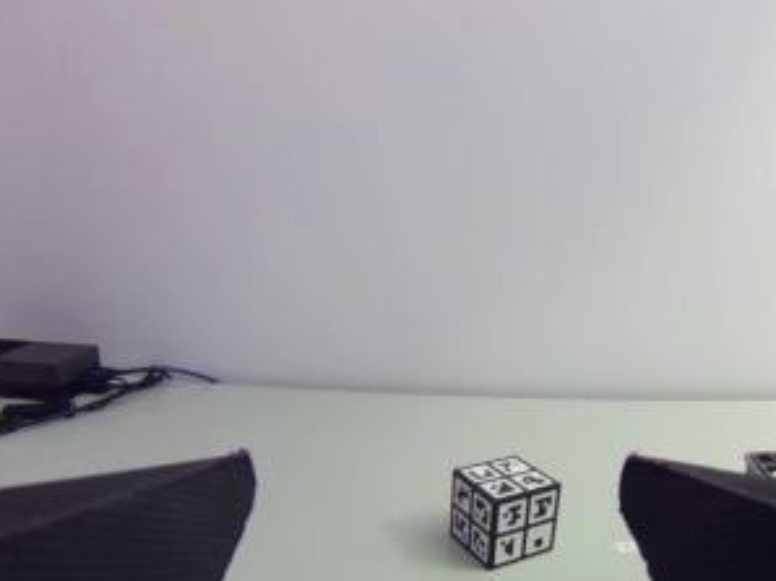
Prompt: is the small patterned cube thinner than 0.043 m across
Answer yes or no.
Response: no

Prompt: What's the camera depth reading for the small patterned cube, in meters?
Response: 0.41 m

